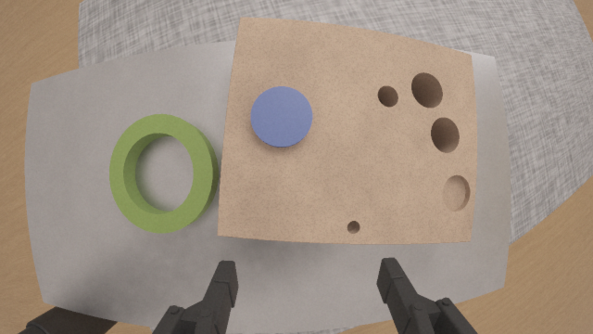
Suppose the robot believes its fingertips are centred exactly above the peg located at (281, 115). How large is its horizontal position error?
100 millimetres.
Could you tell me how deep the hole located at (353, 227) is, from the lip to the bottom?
11 millimetres.
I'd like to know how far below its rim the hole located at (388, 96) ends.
34 millimetres.
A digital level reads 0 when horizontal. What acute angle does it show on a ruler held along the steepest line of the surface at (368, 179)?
0 deg.
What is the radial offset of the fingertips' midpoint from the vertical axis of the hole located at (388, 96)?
138 millimetres.
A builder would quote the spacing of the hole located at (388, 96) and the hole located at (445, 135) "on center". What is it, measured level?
61 millimetres.
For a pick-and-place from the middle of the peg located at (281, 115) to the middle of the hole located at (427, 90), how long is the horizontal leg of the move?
127 millimetres.
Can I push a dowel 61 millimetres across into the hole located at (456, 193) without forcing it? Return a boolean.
False
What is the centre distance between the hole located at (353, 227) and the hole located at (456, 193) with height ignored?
98 millimetres.
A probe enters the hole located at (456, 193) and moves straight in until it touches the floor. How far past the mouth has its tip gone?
7 millimetres.
